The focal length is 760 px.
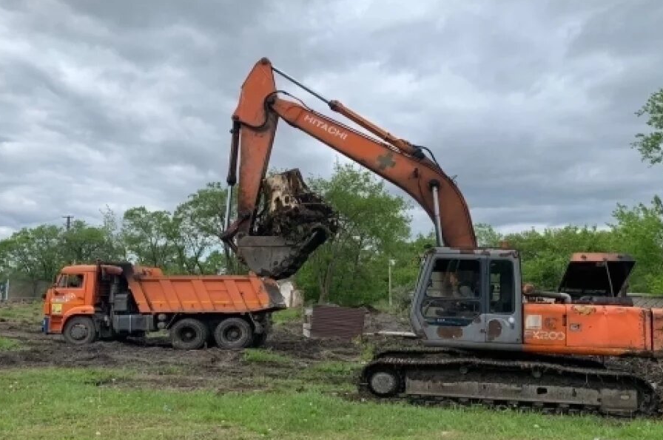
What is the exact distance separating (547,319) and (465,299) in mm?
1223

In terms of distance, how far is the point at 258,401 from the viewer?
1082 cm

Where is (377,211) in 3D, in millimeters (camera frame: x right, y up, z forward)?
(2943, 515, 48456)

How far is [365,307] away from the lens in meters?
42.2

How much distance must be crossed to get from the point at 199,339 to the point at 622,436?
13051 mm

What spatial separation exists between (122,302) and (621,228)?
146 ft

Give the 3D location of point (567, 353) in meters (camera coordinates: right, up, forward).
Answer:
(3.53, -2.01, 11.36)

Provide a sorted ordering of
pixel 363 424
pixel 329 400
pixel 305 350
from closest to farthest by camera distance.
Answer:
1. pixel 363 424
2. pixel 329 400
3. pixel 305 350

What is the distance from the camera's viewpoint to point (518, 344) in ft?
37.0

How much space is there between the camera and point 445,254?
11.6 m

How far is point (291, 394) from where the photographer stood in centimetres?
1182

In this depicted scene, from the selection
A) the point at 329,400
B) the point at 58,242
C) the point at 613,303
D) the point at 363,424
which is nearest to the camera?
the point at 363,424

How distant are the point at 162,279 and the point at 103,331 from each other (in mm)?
2310

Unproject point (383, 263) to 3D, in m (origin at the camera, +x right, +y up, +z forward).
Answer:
(3.51, -2.94, 51.15)

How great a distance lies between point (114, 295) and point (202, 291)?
8.55 ft

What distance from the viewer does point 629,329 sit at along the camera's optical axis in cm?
1106

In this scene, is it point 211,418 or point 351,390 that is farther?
point 351,390

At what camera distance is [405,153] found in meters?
13.9

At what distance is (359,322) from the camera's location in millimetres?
24543

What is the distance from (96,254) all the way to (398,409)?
6006 cm

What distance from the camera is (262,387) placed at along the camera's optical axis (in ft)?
42.4

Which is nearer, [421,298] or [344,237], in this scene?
[421,298]

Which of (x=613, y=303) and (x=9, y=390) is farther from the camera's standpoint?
(x=613, y=303)
